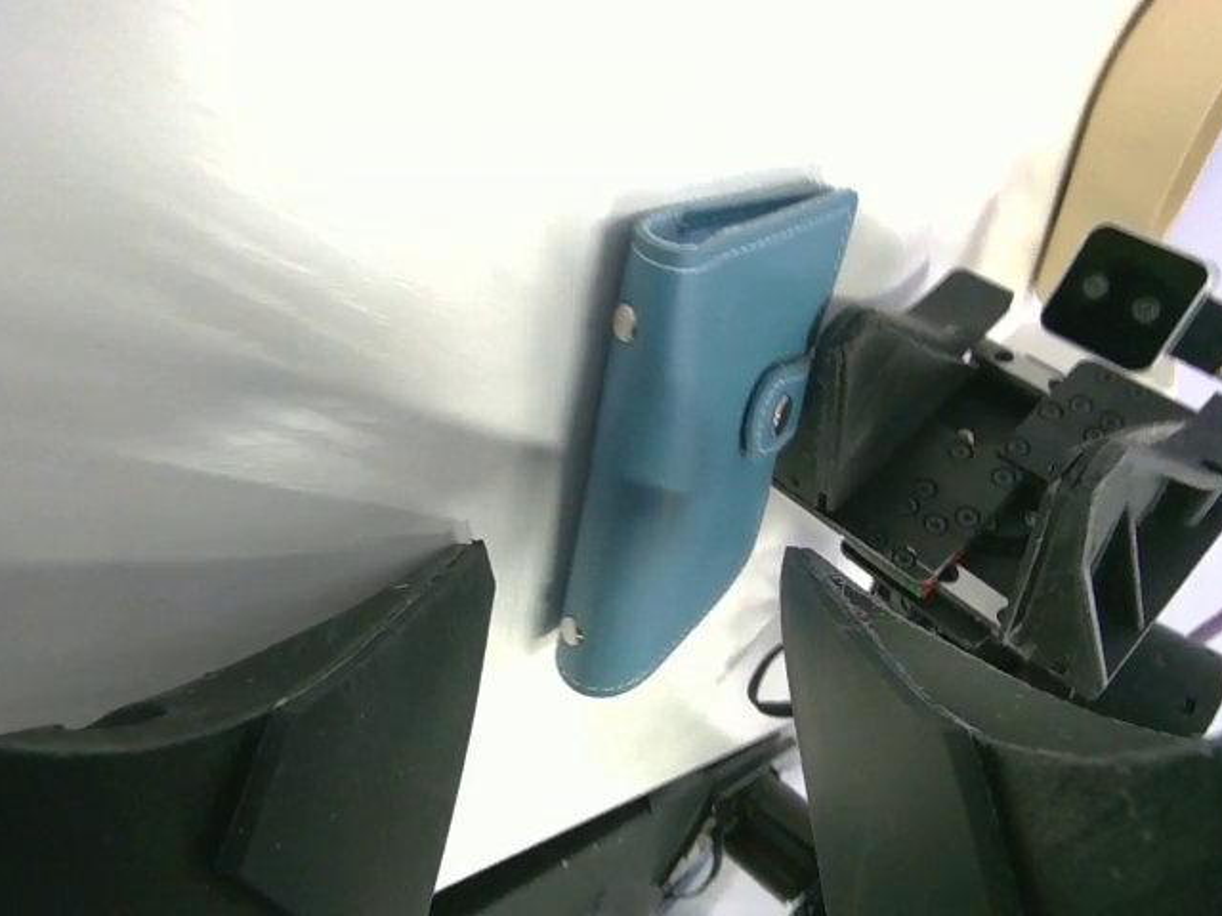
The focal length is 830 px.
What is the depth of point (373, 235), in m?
0.099
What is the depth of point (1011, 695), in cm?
8.2
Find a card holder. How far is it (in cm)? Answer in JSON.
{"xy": [736, 256], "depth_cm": 14.1}
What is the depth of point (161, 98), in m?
0.074
